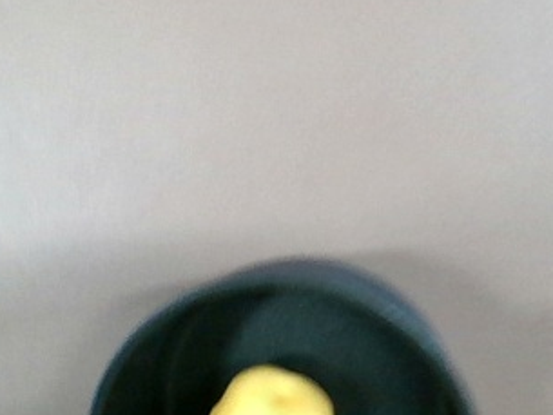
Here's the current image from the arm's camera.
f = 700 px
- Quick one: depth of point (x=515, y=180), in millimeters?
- About 343 millimeters
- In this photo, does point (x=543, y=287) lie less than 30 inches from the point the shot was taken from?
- Yes
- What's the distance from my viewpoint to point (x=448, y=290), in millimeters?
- About 352 millimeters
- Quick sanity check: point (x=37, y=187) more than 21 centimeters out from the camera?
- Yes
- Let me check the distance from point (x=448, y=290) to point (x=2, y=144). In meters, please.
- About 0.245 meters
